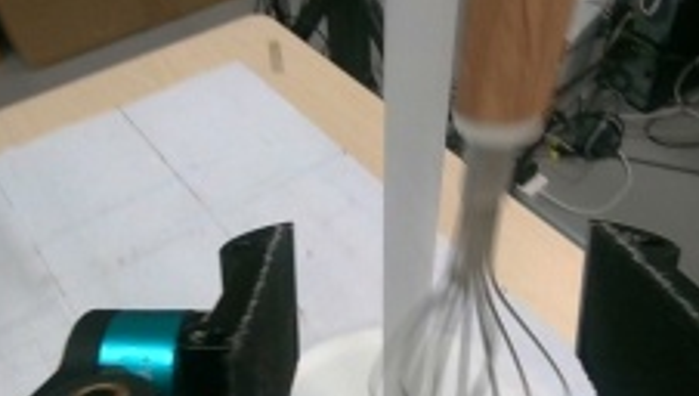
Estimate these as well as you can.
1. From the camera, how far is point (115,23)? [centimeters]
Looks like 196.2 cm.
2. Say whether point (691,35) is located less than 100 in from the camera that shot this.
Yes
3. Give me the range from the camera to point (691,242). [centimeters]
That's 136.1 cm.
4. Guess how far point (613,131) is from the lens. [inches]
Around 61.7 in.
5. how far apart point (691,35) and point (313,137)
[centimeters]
125.8 cm or so.
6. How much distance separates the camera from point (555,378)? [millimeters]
The depth is 412 mm.
